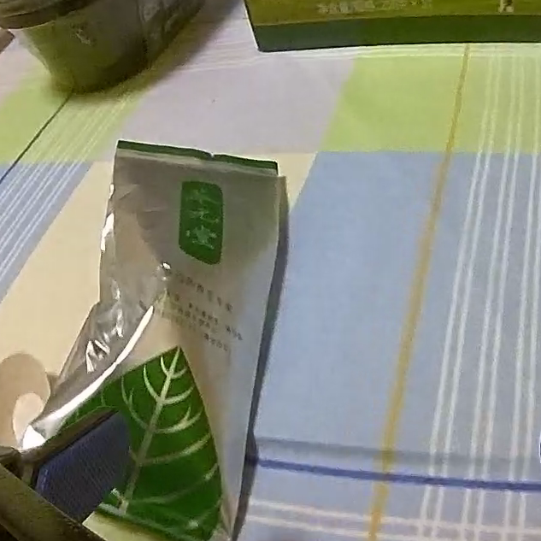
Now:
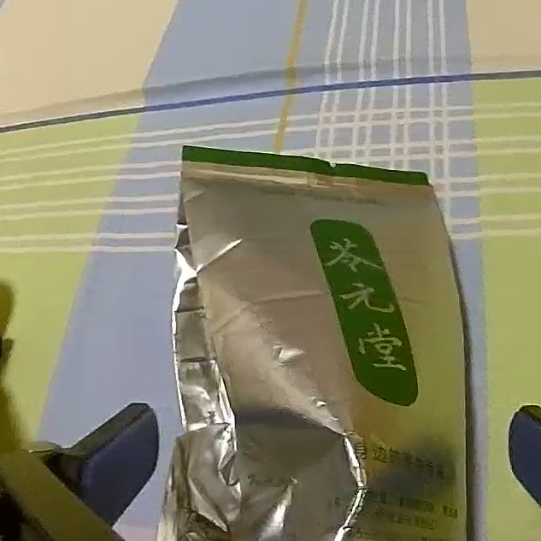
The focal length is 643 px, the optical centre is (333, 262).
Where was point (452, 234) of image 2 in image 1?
out of view
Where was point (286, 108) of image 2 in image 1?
[380, 509]
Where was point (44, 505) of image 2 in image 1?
on the gripper
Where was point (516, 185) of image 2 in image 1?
out of view
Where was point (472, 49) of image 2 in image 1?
out of view
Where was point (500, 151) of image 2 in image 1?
out of view
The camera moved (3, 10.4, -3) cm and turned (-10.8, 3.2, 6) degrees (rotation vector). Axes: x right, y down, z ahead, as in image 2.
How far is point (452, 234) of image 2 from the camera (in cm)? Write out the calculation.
In image 1: out of view, so can't triangulate
Depth by eye ≈ 20.8 cm
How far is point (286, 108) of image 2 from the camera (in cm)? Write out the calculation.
In image 1: (380, 509)
Lens distortion: too large to triangulate
Depth by eye ≈ 25.2 cm
